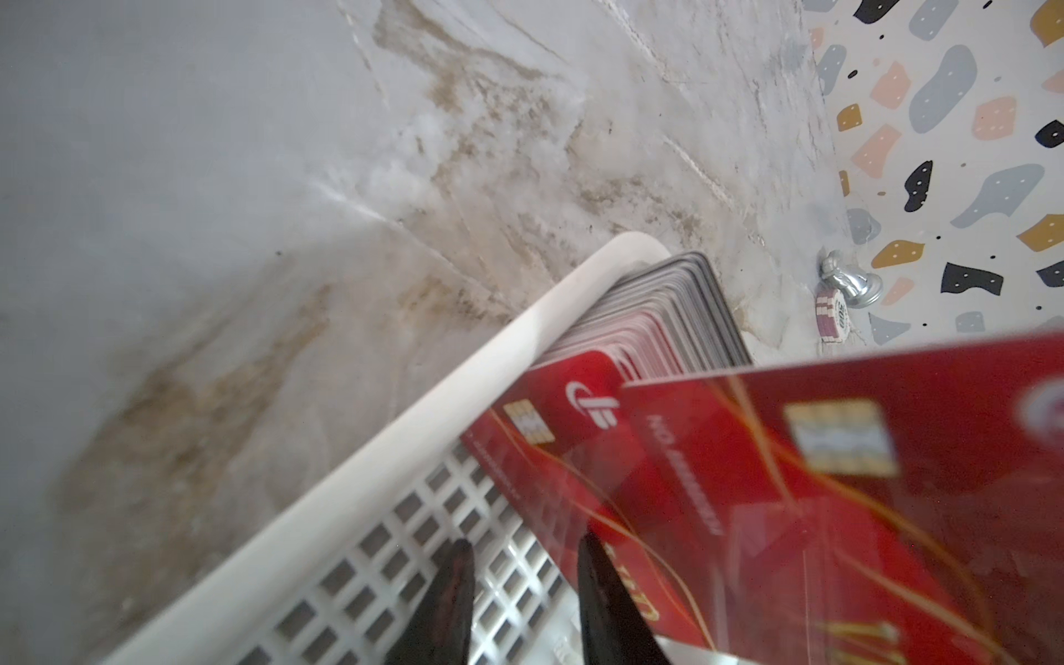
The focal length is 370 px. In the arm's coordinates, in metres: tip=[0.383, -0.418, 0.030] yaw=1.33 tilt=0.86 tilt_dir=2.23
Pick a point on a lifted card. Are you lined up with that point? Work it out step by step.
Lifted card: at (864, 489)
Going straight down, the gripper lands at: (497, 552)
Error right in the image: about 0.005 m
Error up in the image: about 0.026 m
Image right, in the arm's axes = (cos(yaw), sin(yaw)) = (cos(1.33), sin(1.33)) = (0.238, 0.971)
Image up, in the arm's axes = (-sin(yaw), cos(yaw)) = (-0.971, 0.238)
Move = error right * image right + error up * image up = 0.005 * (0.238, 0.971) + 0.026 * (-0.971, 0.238) = (-0.024, 0.011) m
New position = tip + move = (0.383, -0.418) + (-0.024, 0.011) = (0.359, -0.407) m
Distance to move = sqrt((-0.024)^2 + 0.011^2) = 0.026 m
Lined up (within 0.02 m)? 0.026 >= 0.02, so no
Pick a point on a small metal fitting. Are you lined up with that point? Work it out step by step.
Small metal fitting: at (853, 281)
Going straight down, the gripper lands at: (497, 552)
Error right in the image: about 0.318 m
Error up in the image: about 0.132 m
Image right, in the arm's axes = (cos(yaw), sin(yaw)) = (cos(1.33), sin(1.33)) = (0.238, 0.971)
Image up, in the arm's axes = (-sin(yaw), cos(yaw)) = (-0.971, 0.238)
Move = error right * image right + error up * image up = 0.318 * (0.238, 0.971) + 0.132 * (-0.971, 0.238) = (-0.052, 0.340) m
New position = tip + move = (0.383, -0.418) + (-0.052, 0.340) = (0.331, -0.078) m
Distance to move = sqrt((-0.052)^2 + 0.340^2) = 0.344 m
Lined up (within 0.02 m)? 0.344 >= 0.02, so no
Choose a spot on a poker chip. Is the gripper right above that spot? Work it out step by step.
Poker chip: at (833, 316)
Going straight down, the gripper lands at: (497, 552)
Error right in the image: about 0.284 m
Error up in the image: about 0.102 m
Image right, in the arm's axes = (cos(yaw), sin(yaw)) = (cos(1.33), sin(1.33)) = (0.238, 0.971)
Image up, in the arm's axes = (-sin(yaw), cos(yaw)) = (-0.971, 0.238)
Move = error right * image right + error up * image up = 0.284 * (0.238, 0.971) + 0.102 * (-0.971, 0.238) = (-0.031, 0.300) m
New position = tip + move = (0.383, -0.418) + (-0.031, 0.300) = (0.352, -0.118) m
Distance to move = sqrt((-0.031)^2 + 0.300^2) = 0.302 m
Lined up (within 0.02 m)? 0.302 >= 0.02, so no
